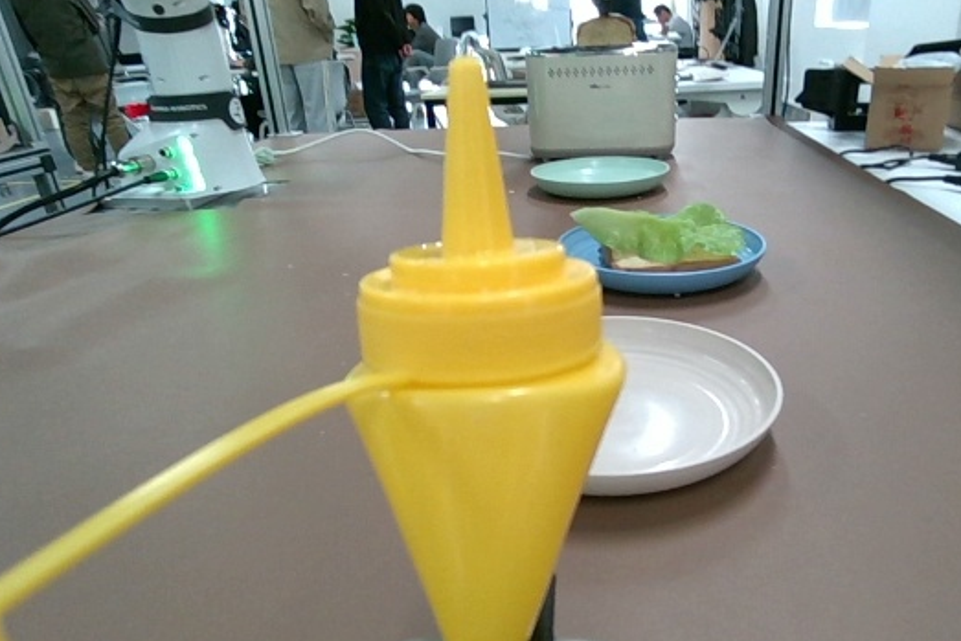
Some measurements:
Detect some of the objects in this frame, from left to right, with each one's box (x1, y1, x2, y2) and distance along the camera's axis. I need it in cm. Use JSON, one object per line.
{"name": "white toaster", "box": [526, 42, 678, 158], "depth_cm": 116.3}
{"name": "white plate", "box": [531, 156, 671, 198], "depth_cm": 102.6}
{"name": "blue plate", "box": [560, 226, 766, 296], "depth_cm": 70.1}
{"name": "green lettuce leaf", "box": [571, 202, 746, 264], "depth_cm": 66.4}
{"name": "white plate", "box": [584, 316, 783, 496], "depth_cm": 43.5}
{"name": "bread slice", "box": [603, 248, 741, 272], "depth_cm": 65.0}
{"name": "cardboard box", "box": [843, 59, 955, 151], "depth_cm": 123.8}

